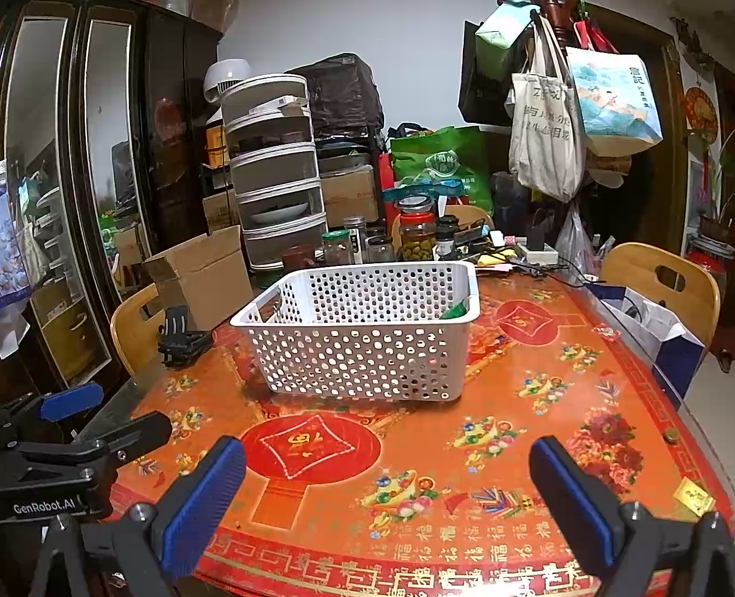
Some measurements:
At what distance from the camera does the surface at x=408, y=362 appear? Roughly is fine. Answer in a sentence.
Answer: The camera's distance to the surface at x=408, y=362 comes out to 36 centimeters.
Need to know if the surface at x=403, y=506 is further from the camera than the surface at x=522, y=442. Return a boolean.
Answer: false
the surface at x=155, y=107 further from lens than the surface at x=661, y=272
Return a boolean.
Answer: true
Range to the surface at x=385, y=278? Roughly is fine. Answer in a sentence.
Answer: The surface at x=385, y=278 has a depth from the camera of 54 centimeters.
Could you estimate how far the surface at x=440, y=423 is from the camera? Roughly is fine. Answer in a sentence.
Answer: The depth at the surface at x=440, y=423 is 36 centimeters.
Distance between the surface at x=155, y=107 and the surface at x=440, y=423 please
Roughly is fine. Answer in a sentence.
Answer: The vector from the surface at x=155, y=107 to the surface at x=440, y=423 has a length of 140 centimeters.
Please give distance of the surface at x=522, y=442 from the surface at x=661, y=272. Roughly is fine. Reply in plain English.
Answer: Straight-line distance, the surface at x=522, y=442 to the surface at x=661, y=272: 70 centimeters.
